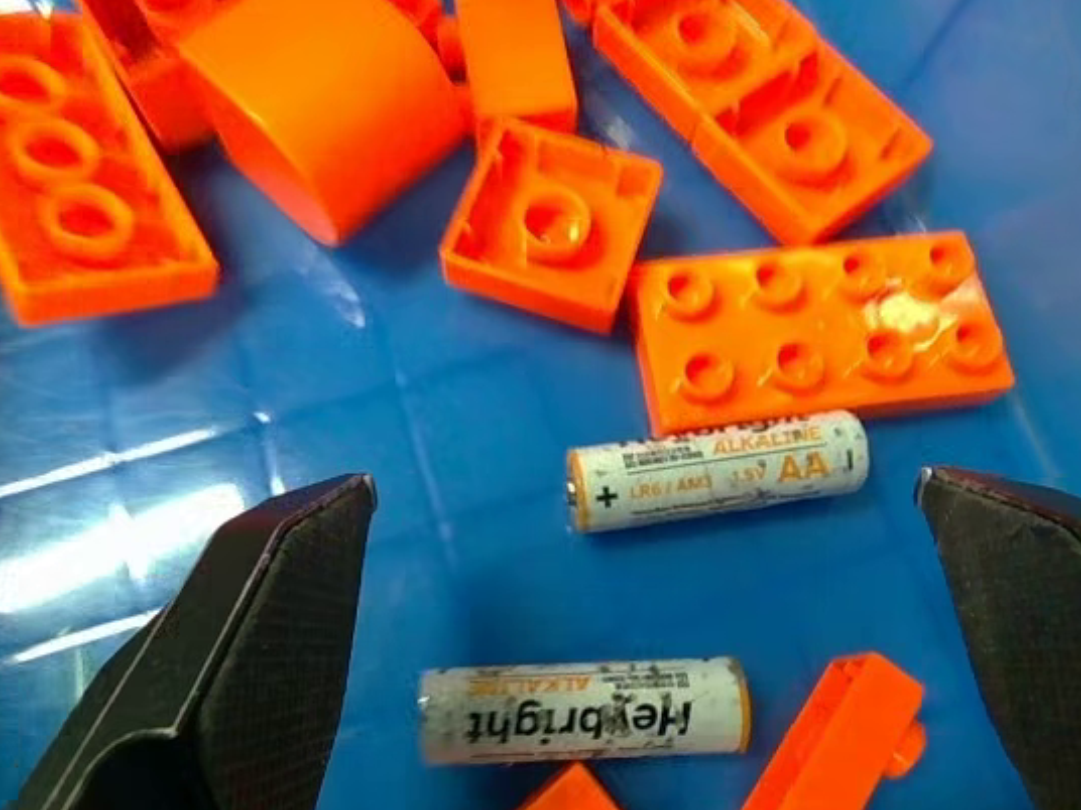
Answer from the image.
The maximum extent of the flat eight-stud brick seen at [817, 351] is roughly 0.062 m.
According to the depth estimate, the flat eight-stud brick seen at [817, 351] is 0.130 m from the camera.
